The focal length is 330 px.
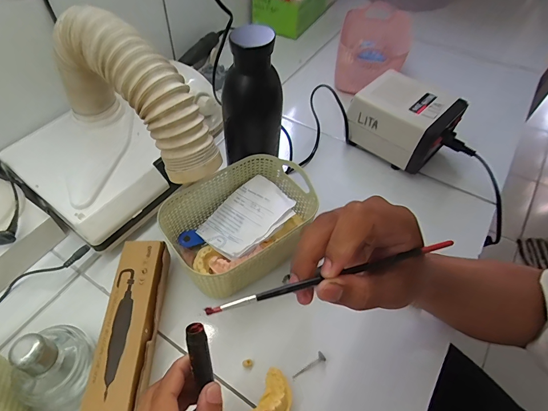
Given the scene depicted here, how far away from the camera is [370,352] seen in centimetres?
34.9

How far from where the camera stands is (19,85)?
0.411 m

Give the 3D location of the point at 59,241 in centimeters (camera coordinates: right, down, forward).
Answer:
(-28.4, 4.8, 40.6)

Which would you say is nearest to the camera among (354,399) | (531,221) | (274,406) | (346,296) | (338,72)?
(346,296)

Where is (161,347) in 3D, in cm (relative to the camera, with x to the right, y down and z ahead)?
(-12.4, 15.8, 34.3)

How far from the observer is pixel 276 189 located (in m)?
0.409

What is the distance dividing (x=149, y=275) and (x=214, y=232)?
9.0 centimetres

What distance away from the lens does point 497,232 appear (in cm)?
50.9

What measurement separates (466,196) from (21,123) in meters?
0.634

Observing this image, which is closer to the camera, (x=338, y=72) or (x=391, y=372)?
(x=391, y=372)

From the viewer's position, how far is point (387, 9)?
2.276 feet

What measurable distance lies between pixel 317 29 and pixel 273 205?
0.598 meters

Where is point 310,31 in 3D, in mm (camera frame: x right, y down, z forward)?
(79, -399, 801)

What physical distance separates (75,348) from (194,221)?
19.3cm

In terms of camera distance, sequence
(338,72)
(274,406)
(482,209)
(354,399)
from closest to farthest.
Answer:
1. (274,406)
2. (354,399)
3. (482,209)
4. (338,72)

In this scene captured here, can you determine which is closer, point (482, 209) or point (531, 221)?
point (482, 209)

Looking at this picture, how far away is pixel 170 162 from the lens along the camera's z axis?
0.338 metres

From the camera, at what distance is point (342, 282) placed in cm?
21.1

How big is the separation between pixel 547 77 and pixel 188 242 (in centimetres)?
128.1

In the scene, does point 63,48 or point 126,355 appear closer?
point 126,355

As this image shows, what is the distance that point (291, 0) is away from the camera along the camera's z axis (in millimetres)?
723

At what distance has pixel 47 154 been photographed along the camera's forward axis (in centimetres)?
41.9

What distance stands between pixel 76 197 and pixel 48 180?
5.6 cm
